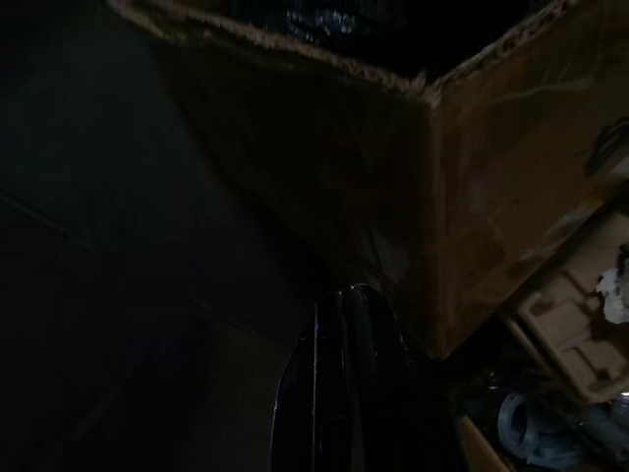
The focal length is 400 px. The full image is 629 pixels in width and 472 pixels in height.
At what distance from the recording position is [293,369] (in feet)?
0.26

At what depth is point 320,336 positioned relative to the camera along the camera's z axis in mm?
82

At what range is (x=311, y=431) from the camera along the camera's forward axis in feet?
0.21
